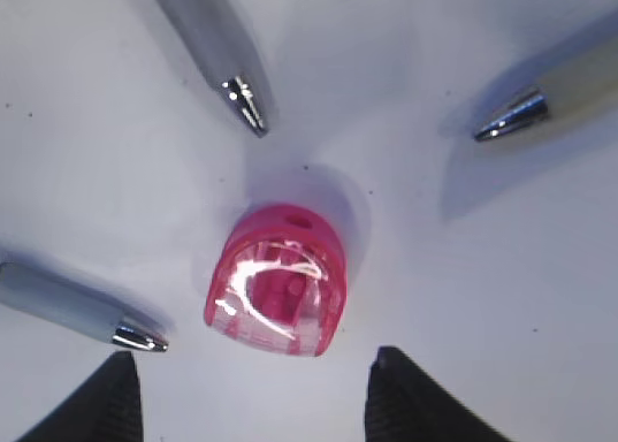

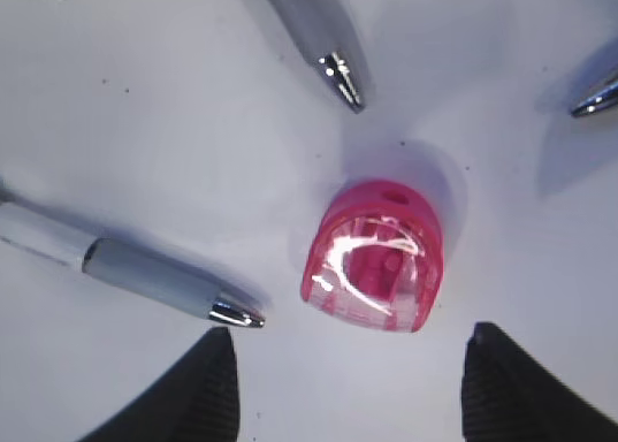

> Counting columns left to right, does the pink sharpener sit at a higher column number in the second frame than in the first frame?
yes
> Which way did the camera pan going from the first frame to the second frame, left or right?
left
